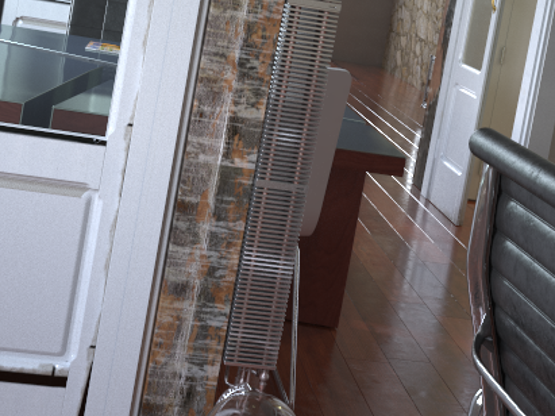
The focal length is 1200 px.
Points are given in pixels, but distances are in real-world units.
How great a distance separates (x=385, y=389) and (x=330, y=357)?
24cm

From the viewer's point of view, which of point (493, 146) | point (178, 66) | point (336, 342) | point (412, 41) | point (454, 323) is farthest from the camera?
point (412, 41)

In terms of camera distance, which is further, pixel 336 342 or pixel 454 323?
pixel 454 323

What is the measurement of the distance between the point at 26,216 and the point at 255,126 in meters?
0.52

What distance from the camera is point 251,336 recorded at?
8.67ft

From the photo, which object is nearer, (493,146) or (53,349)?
(493,146)

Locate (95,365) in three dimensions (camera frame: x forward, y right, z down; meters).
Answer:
(2.65, -0.39, 0.33)

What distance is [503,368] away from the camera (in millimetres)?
1623

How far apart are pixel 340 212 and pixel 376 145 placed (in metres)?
0.41

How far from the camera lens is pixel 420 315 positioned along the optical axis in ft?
13.9

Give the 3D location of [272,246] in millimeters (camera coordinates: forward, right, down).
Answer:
(2601, -11, 80)

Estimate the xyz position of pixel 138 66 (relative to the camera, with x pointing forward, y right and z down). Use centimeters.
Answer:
(251, -29, -30)

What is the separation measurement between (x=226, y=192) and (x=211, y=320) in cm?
28

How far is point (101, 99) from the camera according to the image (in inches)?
99.7

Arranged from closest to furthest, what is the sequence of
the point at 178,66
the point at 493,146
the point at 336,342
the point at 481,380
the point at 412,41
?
the point at 493,146
the point at 481,380
the point at 178,66
the point at 336,342
the point at 412,41

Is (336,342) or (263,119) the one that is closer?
(263,119)

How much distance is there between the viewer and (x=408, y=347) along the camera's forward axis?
389 centimetres

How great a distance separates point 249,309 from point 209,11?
2.12 feet

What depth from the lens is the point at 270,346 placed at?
2.66 meters

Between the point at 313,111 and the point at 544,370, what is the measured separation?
3.96 feet

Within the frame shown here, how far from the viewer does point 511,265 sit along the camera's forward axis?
4.91 ft

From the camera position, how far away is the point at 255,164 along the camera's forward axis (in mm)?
2576

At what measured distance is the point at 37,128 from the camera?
2.53 metres
